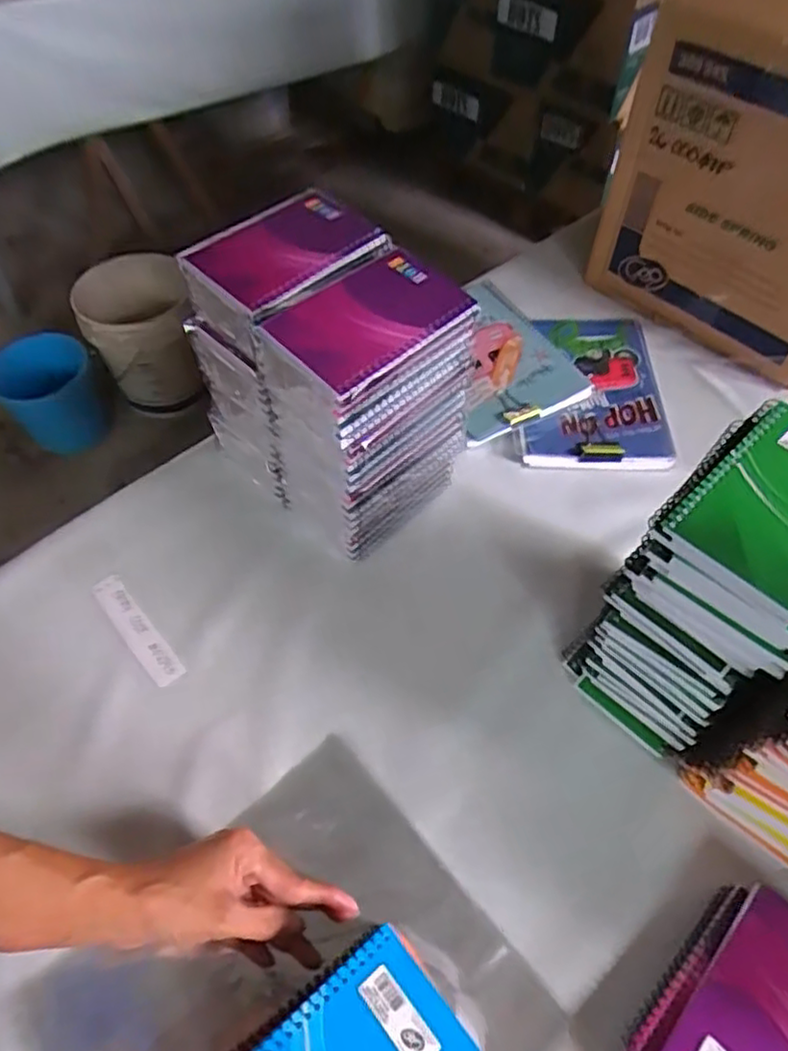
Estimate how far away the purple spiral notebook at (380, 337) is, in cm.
45.9
